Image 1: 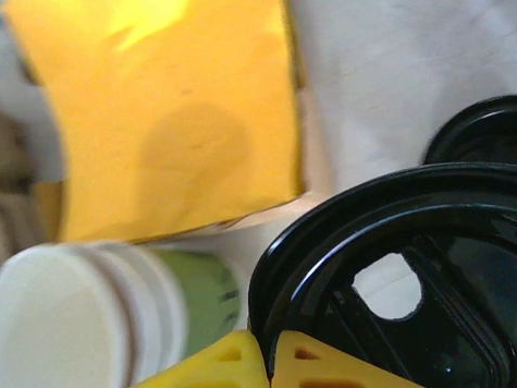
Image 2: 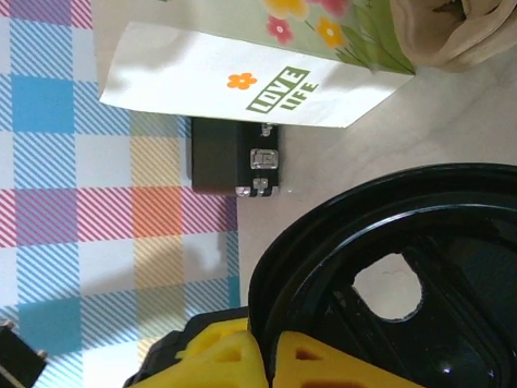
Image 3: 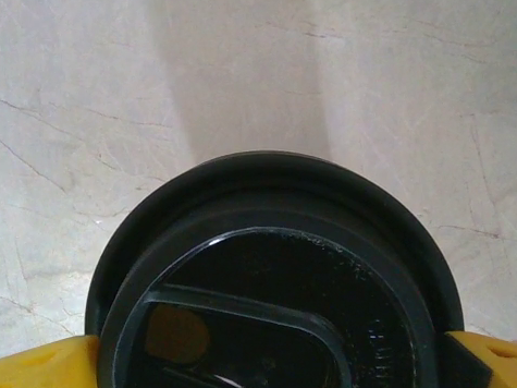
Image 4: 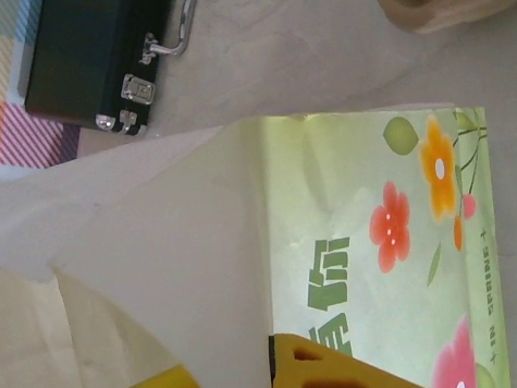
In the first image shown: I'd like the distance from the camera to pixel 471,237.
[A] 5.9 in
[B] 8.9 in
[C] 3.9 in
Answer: C
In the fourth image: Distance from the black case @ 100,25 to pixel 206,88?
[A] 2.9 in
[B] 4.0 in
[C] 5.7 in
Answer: C
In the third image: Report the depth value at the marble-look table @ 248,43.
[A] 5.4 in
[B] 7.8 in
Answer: B
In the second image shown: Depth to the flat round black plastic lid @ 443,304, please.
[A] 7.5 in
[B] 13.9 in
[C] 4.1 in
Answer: C
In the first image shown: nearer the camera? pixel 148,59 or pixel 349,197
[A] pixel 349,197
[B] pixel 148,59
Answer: A
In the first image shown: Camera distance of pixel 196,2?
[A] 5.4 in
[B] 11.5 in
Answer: B
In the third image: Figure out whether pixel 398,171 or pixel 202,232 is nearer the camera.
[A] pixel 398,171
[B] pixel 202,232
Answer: B
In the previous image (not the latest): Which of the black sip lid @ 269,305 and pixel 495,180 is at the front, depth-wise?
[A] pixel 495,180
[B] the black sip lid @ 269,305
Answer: B
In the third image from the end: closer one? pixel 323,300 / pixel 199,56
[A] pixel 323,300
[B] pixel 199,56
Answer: A
